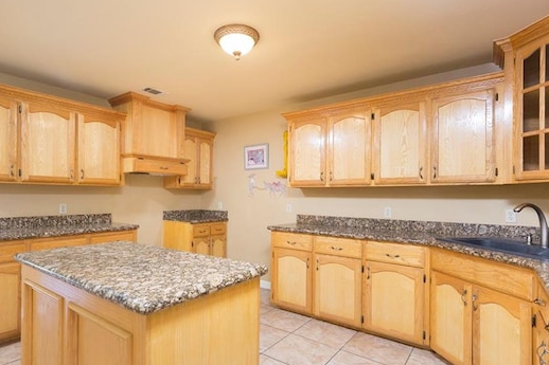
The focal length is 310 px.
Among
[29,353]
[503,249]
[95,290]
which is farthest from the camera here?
[503,249]

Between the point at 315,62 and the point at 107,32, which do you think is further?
the point at 315,62

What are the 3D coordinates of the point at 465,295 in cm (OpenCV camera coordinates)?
(130, 78, 217)

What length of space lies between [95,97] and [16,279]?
215 centimetres

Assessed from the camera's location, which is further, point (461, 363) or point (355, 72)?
point (355, 72)

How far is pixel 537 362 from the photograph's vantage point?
5.50 ft

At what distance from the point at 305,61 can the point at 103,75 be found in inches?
75.9

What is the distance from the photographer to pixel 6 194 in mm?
2753

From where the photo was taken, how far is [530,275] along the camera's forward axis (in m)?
1.77

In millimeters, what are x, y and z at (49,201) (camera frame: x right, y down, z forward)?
(-2375, 202, 3055)

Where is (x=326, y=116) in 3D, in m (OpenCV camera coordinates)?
(0.54, -0.68, 3.33)

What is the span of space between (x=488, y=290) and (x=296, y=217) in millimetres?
2186

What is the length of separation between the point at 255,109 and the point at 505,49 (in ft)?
8.64

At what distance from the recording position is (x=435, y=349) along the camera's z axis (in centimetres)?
242

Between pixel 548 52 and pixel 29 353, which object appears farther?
pixel 548 52

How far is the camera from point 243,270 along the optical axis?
1.27 metres

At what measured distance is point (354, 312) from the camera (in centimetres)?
284

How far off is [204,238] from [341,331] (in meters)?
2.14

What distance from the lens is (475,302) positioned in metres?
2.10

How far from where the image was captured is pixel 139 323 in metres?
0.94

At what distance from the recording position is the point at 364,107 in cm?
313

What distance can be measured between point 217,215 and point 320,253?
6.89ft

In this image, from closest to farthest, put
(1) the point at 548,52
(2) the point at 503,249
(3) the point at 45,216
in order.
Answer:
(1) the point at 548,52 < (2) the point at 503,249 < (3) the point at 45,216
